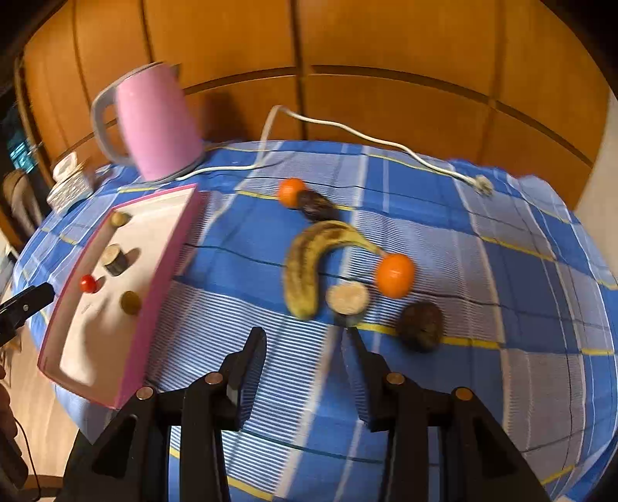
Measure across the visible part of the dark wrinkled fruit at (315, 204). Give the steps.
Actual size ≈ 4.0 cm
Edges: (298, 207), (332, 203)
Size in pixels = sqrt((332 - 298)^2 + (207 - 203)^2) = 34 px
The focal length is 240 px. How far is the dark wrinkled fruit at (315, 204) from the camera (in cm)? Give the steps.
Depth = focal length * actual size / size in pixels = 240 * 4.0 / 34 = 28.2 cm
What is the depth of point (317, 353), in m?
0.18
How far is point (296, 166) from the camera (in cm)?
36.7
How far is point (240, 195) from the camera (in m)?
0.32
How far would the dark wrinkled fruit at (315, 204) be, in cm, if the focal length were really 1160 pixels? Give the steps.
Depth = focal length * actual size / size in pixels = 1160 * 4.0 / 34 = 136.5 cm
